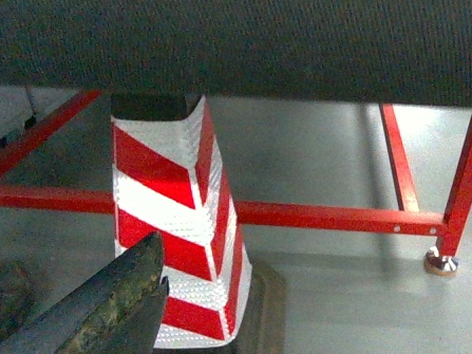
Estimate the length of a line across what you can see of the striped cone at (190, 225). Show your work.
Real size ≈ 19.4 cm
Endpoints: (115, 246), (234, 214)
Apparent size = √((234 − 115)² + (246 − 214)²) = 123 px
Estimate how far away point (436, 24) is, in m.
0.128
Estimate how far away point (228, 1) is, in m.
0.127
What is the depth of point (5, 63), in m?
0.145
